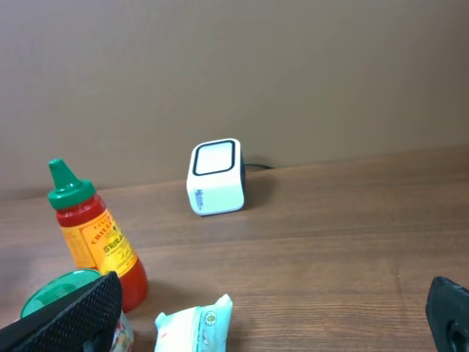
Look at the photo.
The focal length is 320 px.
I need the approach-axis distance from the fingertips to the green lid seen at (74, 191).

196 mm

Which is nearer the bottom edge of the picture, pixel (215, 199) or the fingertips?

the fingertips

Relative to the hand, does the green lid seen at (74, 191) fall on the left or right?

left

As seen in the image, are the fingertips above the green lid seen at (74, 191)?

no

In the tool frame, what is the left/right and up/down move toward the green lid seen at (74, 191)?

left by 193 mm, down by 69 mm

